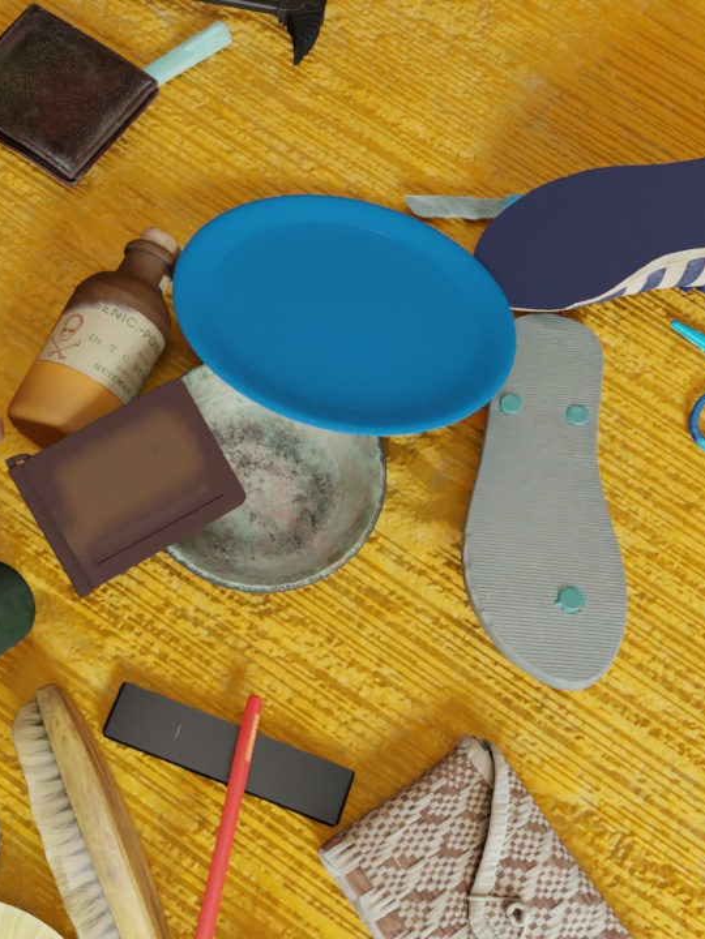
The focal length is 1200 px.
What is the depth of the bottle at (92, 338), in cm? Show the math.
Opposite edges: (165, 232), (41, 448)
Actual size across the line of sight ≈ 15.9 cm
Apparent size = √((165 − 41)² + (448 − 232)²) = 249 px
Distance from the camera = focal length × actual size / apparent size = 1200 × 15.9 / 249 = 76.6 cm
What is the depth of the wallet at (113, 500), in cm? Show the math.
Opposite edges: (41, 531), (213, 434)
Actual size across the line of sight ≈ 11.7 cm
Apparent size = √((213 − 41)² + (531 − 434)²) = 197 px
Distance from the camera = focal length × actual size / apparent size = 1200 × 11.7 / 197 = 71.3 cm
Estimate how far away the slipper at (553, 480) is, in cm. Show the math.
Opposite edges: (518, 317), (556, 689)
Actual size across the line of sight ≈ 24.1 cm
Apparent size = √((556 − 518)² + (689 − 317)²) = 374 px
Distance from the camera = focal length × actual size / apparent size = 1200 × 24.1 / 374 = 77.3 cm
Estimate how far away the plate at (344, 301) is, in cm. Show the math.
Opposite edges: (177, 260), (510, 370)
Actual size across the line of sight ≈ 22.8 cm
Apparent size = √((510 − 177)² + (370 − 260)²) = 351 px
Distance from the camera = focal length × actual size / apparent size = 1200 × 22.8 / 351 = 77.9 cm
